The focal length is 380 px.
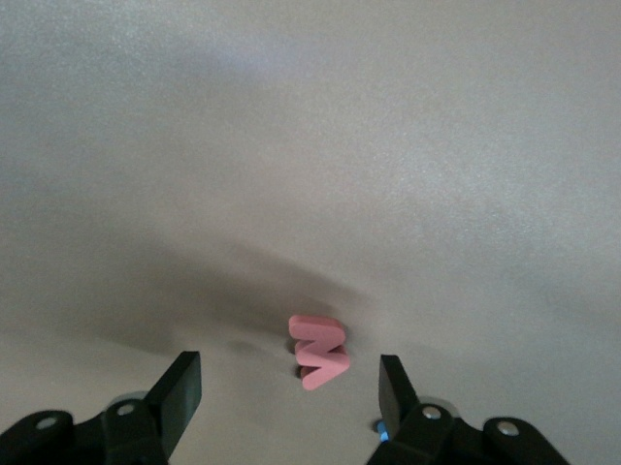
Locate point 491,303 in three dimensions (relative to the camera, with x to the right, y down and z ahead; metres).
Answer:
(0.085, 0.032, 0.179)

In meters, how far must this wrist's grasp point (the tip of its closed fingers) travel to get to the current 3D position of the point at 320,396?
0.03

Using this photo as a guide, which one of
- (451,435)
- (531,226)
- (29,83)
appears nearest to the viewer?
(451,435)

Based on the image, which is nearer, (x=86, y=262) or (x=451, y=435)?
(x=451, y=435)

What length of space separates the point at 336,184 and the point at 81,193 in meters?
0.10

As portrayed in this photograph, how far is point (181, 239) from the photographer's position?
159 millimetres

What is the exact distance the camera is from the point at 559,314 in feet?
0.60

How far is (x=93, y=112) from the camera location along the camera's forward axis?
14.3 cm

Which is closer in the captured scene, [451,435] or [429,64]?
[451,435]

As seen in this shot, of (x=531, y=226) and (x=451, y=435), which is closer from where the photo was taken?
(x=451, y=435)

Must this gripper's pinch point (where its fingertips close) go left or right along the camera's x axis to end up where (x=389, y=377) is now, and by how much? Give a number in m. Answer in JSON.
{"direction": "right", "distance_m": 0.038}

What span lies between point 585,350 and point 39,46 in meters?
0.28

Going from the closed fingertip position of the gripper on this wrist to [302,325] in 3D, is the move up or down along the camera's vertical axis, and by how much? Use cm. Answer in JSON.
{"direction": "up", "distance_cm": 2.3}

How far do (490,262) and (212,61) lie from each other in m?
0.15

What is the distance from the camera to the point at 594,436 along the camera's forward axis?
20.6 centimetres

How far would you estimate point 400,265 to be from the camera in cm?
17.0

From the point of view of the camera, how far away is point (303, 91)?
5.78 inches

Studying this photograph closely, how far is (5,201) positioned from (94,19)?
0.260 feet

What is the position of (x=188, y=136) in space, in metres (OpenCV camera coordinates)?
(-0.049, -0.040, 0.148)

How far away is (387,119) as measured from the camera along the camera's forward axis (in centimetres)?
15.2

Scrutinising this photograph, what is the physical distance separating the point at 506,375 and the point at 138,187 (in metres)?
0.20

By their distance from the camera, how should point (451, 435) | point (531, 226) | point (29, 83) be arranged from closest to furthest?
1. point (451, 435)
2. point (29, 83)
3. point (531, 226)

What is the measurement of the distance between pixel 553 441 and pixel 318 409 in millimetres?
133

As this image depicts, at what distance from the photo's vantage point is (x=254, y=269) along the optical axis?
16.5 centimetres

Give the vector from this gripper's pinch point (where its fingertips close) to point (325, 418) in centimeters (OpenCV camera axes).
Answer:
(1.6, 2.9, 2.4)

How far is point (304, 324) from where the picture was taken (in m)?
0.17

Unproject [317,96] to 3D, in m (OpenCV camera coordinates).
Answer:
(0.002, -0.055, 0.148)
